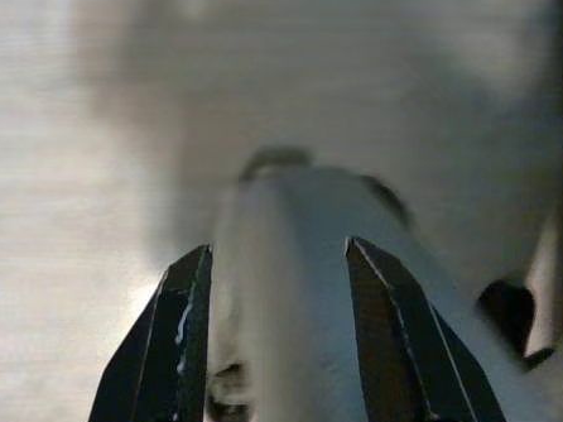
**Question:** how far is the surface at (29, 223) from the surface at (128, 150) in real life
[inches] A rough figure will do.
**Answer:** approx 5 inches

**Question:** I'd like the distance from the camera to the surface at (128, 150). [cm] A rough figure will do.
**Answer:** Close to 48 centimetres.

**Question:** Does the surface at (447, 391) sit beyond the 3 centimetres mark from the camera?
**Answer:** yes

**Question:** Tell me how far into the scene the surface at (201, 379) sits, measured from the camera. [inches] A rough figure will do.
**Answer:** Somewhere near 3 inches.

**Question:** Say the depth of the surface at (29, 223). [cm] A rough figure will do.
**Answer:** The surface at (29, 223) sits about 48 centimetres away.

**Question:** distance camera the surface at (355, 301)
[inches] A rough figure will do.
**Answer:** Roughly 4 inches.

